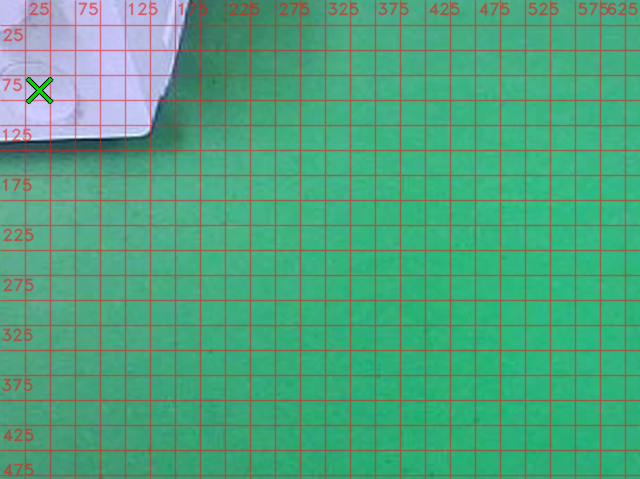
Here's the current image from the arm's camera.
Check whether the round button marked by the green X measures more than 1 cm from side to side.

yes

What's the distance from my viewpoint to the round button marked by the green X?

~49.4 cm

